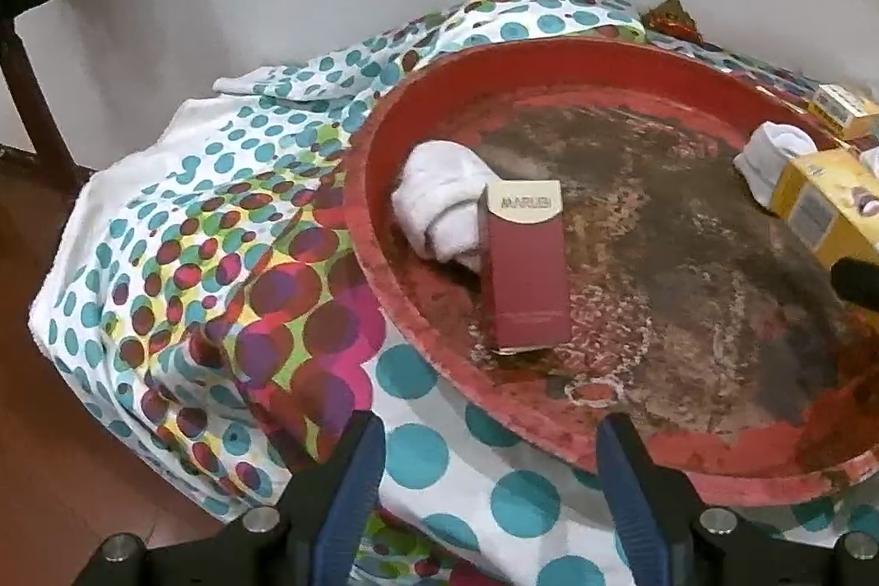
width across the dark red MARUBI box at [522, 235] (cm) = 3
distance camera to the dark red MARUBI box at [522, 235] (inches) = 7
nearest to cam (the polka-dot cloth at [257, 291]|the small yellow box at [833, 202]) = small yellow box
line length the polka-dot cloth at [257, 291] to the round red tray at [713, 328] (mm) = 209
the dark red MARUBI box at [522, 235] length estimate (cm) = 6
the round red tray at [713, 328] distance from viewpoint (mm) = 217
